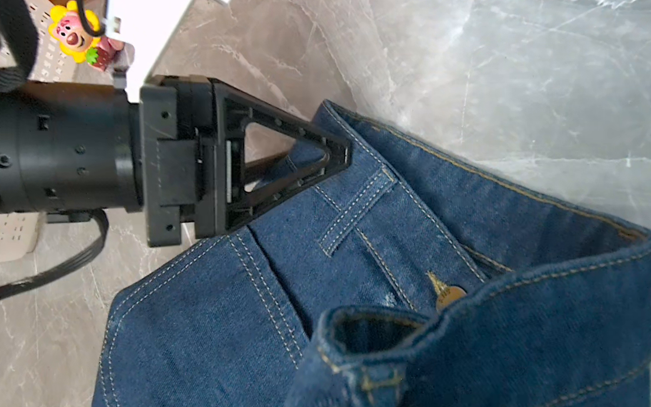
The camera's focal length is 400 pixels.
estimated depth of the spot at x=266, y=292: 10.3 in.
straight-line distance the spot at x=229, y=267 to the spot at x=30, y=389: 11.3 in.
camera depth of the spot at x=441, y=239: 7.9 in.
